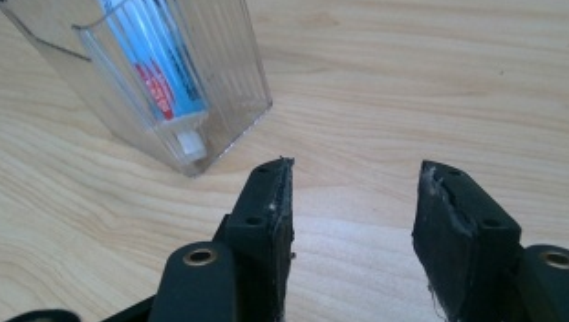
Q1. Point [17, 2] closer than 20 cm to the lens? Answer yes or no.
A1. No.

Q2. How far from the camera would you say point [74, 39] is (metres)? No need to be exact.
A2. Roughly 0.27 m.

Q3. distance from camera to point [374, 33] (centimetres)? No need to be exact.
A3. Roughly 31 cm.

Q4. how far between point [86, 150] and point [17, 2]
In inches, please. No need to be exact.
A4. Roughly 4 in.

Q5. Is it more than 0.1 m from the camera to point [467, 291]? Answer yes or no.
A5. No.

